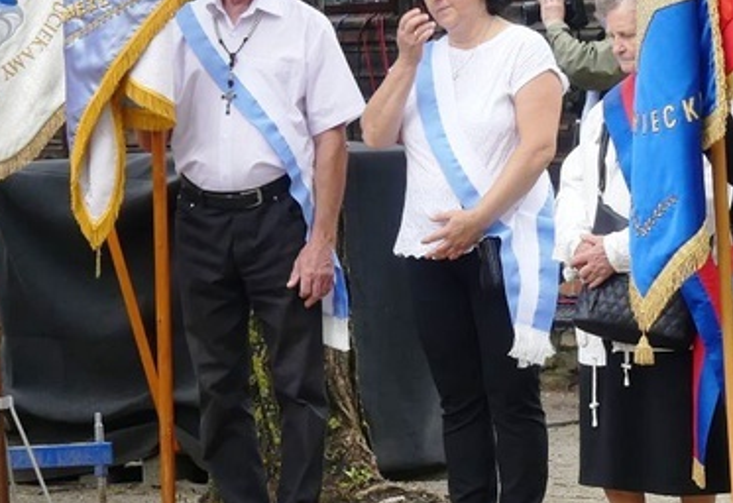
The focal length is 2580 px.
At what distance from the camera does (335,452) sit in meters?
8.30

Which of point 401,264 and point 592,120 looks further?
point 401,264

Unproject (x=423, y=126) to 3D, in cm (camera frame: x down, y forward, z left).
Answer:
(-35, 722, -16)

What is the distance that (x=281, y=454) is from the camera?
7375 mm

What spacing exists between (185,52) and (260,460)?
3.93 ft

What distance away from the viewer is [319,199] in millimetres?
7267

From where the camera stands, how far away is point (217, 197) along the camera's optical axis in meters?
7.27

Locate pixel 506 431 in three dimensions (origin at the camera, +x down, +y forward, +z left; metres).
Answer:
(0.50, 7.23, -0.39)

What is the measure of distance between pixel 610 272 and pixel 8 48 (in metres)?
1.81

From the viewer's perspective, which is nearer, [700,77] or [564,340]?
[700,77]

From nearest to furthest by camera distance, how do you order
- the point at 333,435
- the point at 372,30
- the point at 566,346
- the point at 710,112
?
the point at 710,112 < the point at 333,435 < the point at 566,346 < the point at 372,30

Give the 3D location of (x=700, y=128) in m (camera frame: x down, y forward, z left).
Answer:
(-0.30, 6.22, -0.81)

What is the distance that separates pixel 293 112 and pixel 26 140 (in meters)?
0.74

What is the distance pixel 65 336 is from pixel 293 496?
7.19ft

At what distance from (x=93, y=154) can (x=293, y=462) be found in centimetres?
103

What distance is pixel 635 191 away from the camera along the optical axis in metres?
6.35

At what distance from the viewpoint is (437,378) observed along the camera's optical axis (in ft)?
24.0

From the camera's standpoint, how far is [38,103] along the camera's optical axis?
7.20 metres

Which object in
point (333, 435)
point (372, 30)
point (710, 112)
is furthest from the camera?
point (372, 30)

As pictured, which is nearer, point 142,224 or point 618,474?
point 618,474

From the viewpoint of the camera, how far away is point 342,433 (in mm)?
8346

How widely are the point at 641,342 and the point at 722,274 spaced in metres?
0.36

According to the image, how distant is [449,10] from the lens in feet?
23.7
